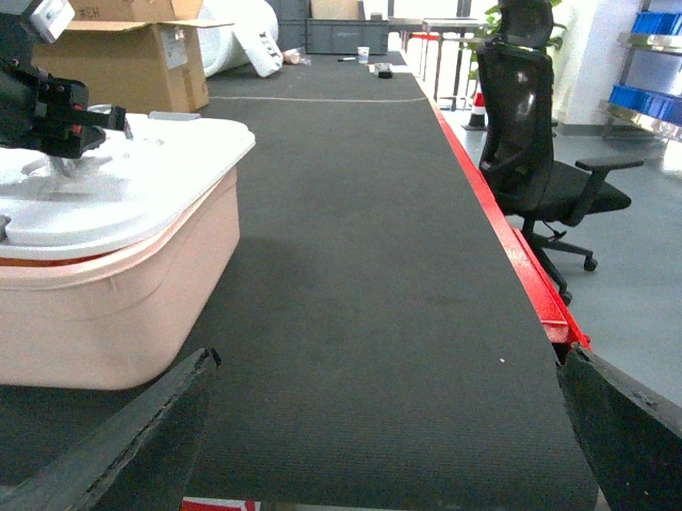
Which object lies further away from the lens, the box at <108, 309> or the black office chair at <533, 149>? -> black office chair
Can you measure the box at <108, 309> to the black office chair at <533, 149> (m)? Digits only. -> 1.612
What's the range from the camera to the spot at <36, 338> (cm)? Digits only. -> 30.9
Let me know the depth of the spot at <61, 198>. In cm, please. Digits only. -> 31.6
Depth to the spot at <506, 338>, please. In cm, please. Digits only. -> 43.1
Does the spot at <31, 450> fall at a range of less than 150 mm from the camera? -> No
